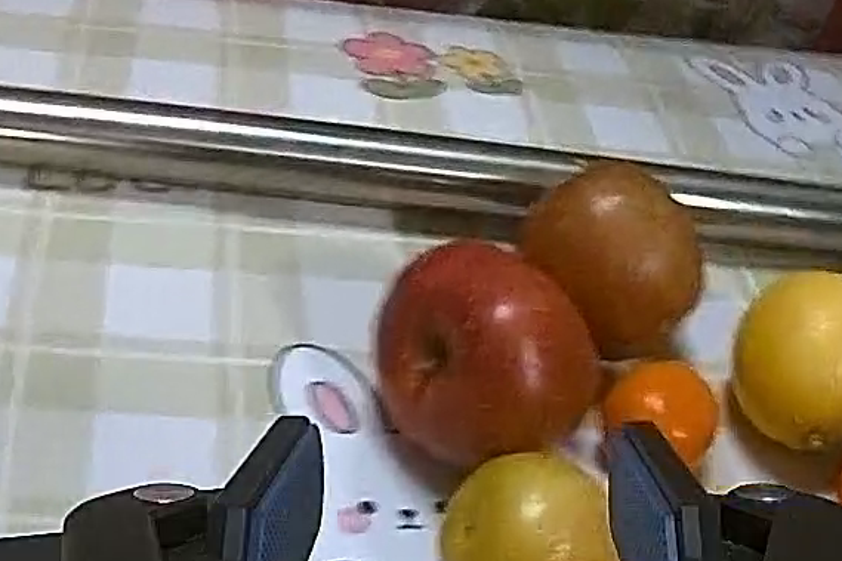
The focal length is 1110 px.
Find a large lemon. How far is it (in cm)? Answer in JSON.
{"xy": [813, 342], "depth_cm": 33.3}
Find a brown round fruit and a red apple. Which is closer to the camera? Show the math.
Brown round fruit: at (614, 242), depth ~ 33.4 cm
Red apple: at (483, 355), depth ~ 29.0 cm
Comparison: 29.0 < 33.4
Answer: red apple
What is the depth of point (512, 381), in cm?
29.0
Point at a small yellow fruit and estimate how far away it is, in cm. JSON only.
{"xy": [524, 536], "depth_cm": 26.0}
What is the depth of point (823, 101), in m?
0.56
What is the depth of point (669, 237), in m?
0.34
